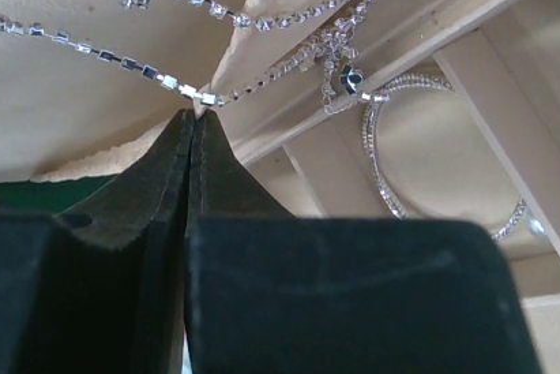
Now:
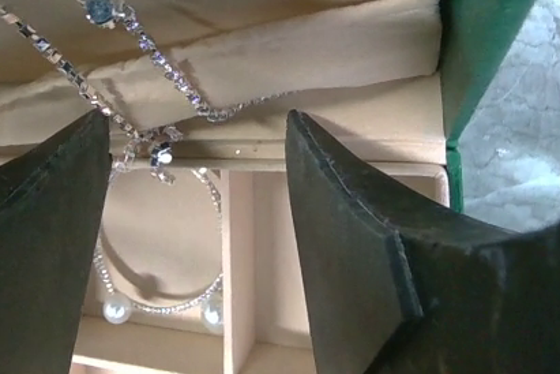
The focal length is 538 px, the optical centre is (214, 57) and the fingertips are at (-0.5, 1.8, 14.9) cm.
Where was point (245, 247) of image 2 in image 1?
[529, 130]
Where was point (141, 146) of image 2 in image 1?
[334, 80]
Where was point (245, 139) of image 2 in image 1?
[419, 18]
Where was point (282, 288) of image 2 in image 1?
out of view
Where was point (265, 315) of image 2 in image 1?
out of view
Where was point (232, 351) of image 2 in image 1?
out of view
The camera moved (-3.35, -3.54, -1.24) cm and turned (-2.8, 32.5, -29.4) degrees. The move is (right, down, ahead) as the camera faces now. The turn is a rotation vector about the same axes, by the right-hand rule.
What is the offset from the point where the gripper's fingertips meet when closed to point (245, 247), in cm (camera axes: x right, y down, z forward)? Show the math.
In image 1: (529, 130)
Lens distortion: small
Without the rotation = (529, 130) rotated by (2.8, -32.5, 29.4) degrees = (146, 151)
Parallax in x = 146 − 245 = -99 px
Pixels from centre = 146 − 214 = -68 px
Depth = (focal length × move right − pixels from centre × move ahead) / parallax = (538 × (-3.35) − (-68) × (-1.24)) / (-99) = (-1802.3 − 84.32) / (-99) = -1886.62 / (-99) = 19.1 cm
Right of the camera = (x − centre x) × depth / focal length = (245 − 214) × 19.1 / 538 = 1.1 cm
Down from the camera = (y − centre y) × depth / focal length = (247 − 57) × 19.1 / 538 = 6.7 cm
Offset = (right, down, depth) − fingertips = (1.1, 6.7, 19.1) − (-0.5, 1.8, 14.9) = (1.6, 4.9, 4.2) cm
Between the fingers? no
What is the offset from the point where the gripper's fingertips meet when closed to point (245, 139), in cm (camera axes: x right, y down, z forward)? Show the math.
In image 1: (419, 18)
Lens distortion: small
Without the rotation = (419, 18) rotated by (2.8, -32.5, 29.4) degrees = (116, 19)
Parallax in x = 116 − 245 = -129 px
Pixels from centre = 116 − 214 = -98 px
Depth = (focal length × move right − pixels from centre × move ahead) / parallax = (538 × (-3.35) − (-98) × (-1.24)) / (-129) = (-1802.3 − 121.52) / (-129) = -1923.82 / (-129) = 14.9 cm
Right of the camera = (x − centre x) × depth / focal length = (245 − 214) × 14.9 / 538 = 0.9 cm
Down from the camera = (y − centre y) × depth / focal length = (139 − 57) × 14.9 / 538 = 2.3 cm
Offset = (right, down, depth) − fingertips = (0.9, 2.3, 14.9) − (-0.5, 1.8, 14.9) = (1.4, 0.5, 0.0) cm
Between the fingers? yes
